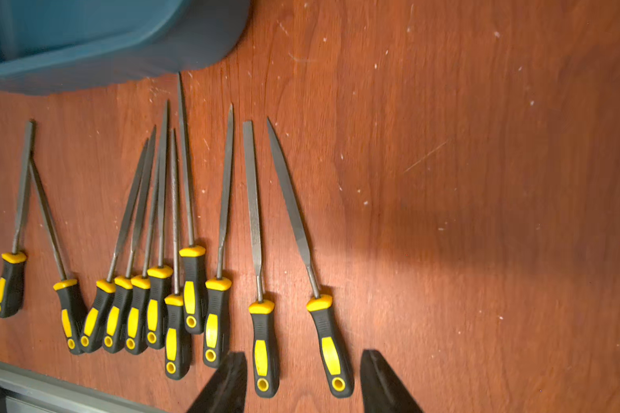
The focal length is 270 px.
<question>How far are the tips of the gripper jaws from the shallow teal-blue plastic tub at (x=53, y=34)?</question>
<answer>29.3 centimetres</answer>
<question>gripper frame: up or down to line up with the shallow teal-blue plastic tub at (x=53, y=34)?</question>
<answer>up</answer>
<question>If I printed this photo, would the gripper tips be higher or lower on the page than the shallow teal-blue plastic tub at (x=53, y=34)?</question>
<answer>lower</answer>
